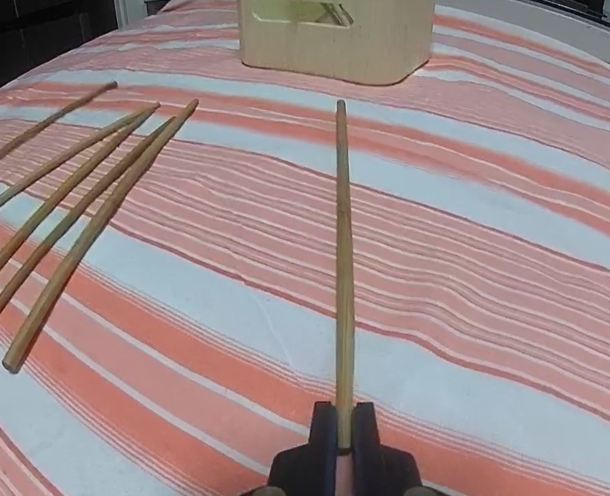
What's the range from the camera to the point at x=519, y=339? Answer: 5.6 inches
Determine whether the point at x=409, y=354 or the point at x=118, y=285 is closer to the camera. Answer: The point at x=409, y=354
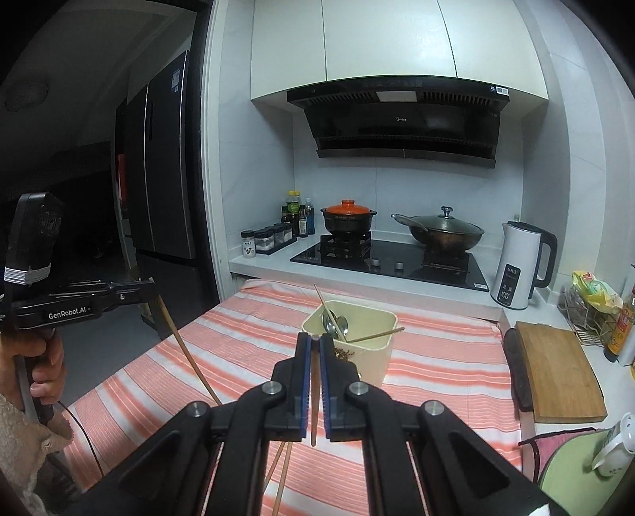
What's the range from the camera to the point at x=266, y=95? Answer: 33.9 inches
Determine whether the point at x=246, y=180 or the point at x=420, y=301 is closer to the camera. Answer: The point at x=420, y=301
